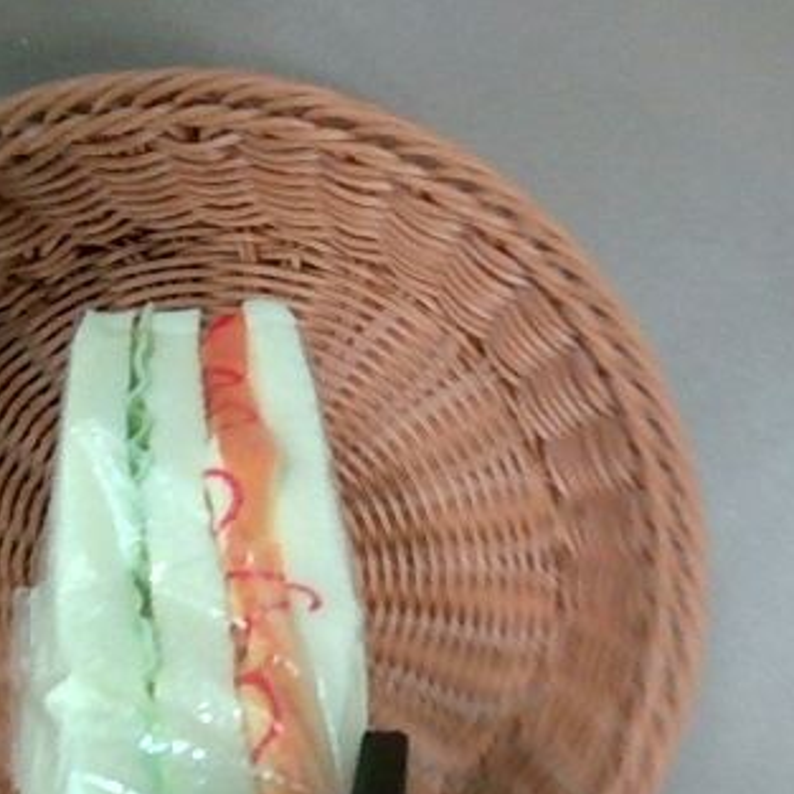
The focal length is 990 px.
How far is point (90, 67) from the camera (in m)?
0.31
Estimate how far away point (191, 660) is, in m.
0.15
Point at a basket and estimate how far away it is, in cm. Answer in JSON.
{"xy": [513, 429], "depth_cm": 31.9}
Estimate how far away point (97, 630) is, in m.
0.15
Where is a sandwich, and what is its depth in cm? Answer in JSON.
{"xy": [188, 566], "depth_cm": 15.8}
